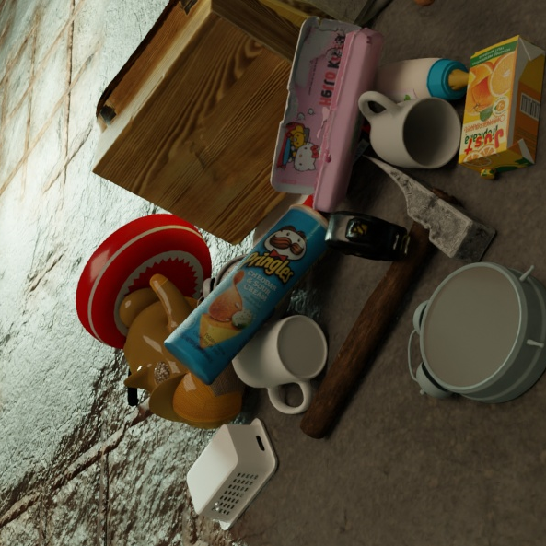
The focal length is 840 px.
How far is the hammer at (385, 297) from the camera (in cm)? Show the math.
Edge pixels: (389, 164), (317, 439)
Physical size across the line of sight ≈ 31.0 cm
Apparent size = √((389 - 317)² + (439 - 164)²) = 284 px
Depth = focal length · physical size / apparent size = 840 · 31.0 / 284 = 91.7 cm
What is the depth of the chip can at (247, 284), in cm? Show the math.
Edge pixels: (322, 215), (184, 366)
Physical size across the line of sight ≈ 23.3 cm
Apparent size = √((322 - 184)² + (366 - 215)²) = 205 px
Depth = focal length · physical size / apparent size = 840 · 23.3 / 205 = 95.5 cm
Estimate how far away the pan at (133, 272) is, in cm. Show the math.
Edge pixels: (78, 319), (201, 235)
Physical size across the line of sight ≈ 21.5 cm
Apparent size = √((201 - 78)² + (319 - 235)²) = 149 px
Depth = focal length · physical size / apparent size = 840 · 21.5 / 149 = 121.2 cm
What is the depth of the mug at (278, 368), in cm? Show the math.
Edge pixels: (311, 318), (253, 388)
Physical size across the line of sight ≈ 10.5 cm
Apparent size = √((311 - 253)² + (388 - 318)²) = 91 px
Depth = focal length · physical size / apparent size = 840 · 10.5 / 91 = 96.9 cm
